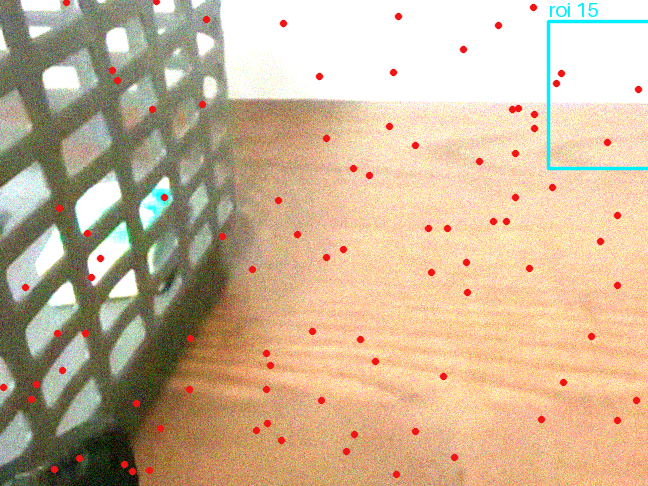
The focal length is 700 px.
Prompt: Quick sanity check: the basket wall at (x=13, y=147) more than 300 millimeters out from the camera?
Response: No.

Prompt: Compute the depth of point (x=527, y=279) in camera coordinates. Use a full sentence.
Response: The distance from the camera to point (x=527, y=279) is 384 millimeters.

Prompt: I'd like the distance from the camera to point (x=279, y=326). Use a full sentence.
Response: Looking through the camera, point (x=279, y=326) is about 382 millimeters away.

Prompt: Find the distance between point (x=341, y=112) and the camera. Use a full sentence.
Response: Point (x=341, y=112) lies at roughly 603 millimeters from the camera.

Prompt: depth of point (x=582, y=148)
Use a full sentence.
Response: Seen from the camera, point (x=582, y=148) lies at a depth of 505 millimeters.

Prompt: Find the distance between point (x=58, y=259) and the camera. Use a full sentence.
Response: The camera is separated from point (x=58, y=259) by 248 millimeters.

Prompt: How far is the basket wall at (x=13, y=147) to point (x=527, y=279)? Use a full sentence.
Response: The direct distance between the basket wall at (x=13, y=147) and point (x=527, y=279) works out to 267 millimeters.

